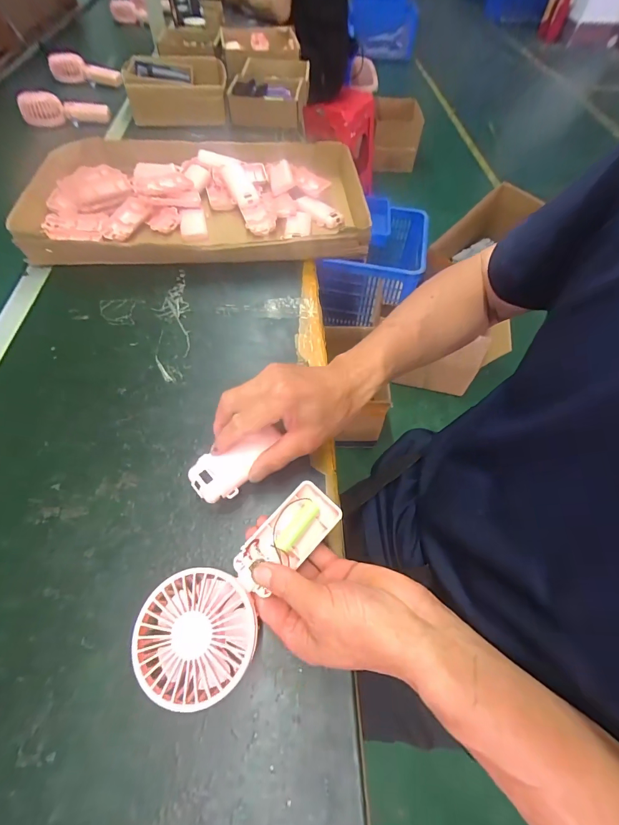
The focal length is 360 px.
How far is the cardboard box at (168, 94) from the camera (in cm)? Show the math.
Edges: (123, 83), (226, 83)
Actual span ≈ 23.3 cm
Span in the image = 226 − 123 = 103 px
Depth = focal length × actual span ÷ span in the image = 360 × 23.3 ÷ 103 = 81.4 cm
